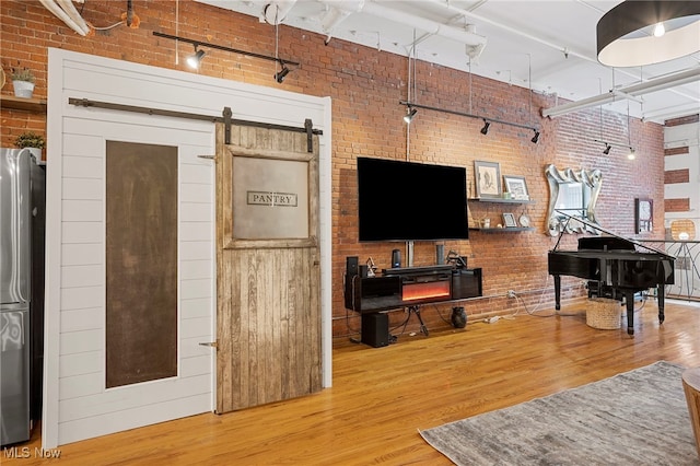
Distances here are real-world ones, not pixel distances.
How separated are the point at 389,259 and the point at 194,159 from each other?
3.00 meters

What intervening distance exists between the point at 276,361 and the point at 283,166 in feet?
5.15

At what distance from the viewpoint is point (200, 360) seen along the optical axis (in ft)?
9.98

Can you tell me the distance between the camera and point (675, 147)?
9008 mm

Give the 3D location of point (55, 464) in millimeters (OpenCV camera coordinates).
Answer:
(-1713, 1345, 2371)

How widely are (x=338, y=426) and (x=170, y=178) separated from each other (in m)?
2.13

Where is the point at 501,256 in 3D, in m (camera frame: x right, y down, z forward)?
(2.40, 0.37, 6.47)

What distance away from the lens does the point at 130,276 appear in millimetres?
2830

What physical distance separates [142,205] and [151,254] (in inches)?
13.9

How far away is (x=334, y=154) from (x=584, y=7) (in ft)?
10.3

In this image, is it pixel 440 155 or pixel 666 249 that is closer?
pixel 440 155

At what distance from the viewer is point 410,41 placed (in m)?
5.26

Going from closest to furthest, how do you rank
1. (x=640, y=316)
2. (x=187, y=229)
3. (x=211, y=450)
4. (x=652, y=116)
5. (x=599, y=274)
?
(x=211, y=450) < (x=187, y=229) < (x=599, y=274) < (x=640, y=316) < (x=652, y=116)

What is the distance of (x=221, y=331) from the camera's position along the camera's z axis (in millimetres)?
3062

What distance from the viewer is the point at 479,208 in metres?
6.21

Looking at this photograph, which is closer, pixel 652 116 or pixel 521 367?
pixel 521 367

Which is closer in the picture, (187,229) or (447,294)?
(187,229)

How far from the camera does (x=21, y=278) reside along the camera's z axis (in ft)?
8.52

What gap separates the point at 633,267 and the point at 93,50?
6.35 metres

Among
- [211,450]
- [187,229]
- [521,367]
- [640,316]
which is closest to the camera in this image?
[211,450]

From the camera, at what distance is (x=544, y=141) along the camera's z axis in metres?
7.11

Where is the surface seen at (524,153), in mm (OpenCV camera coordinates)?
(2917, -1326, 6820)

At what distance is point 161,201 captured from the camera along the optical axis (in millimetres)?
2932
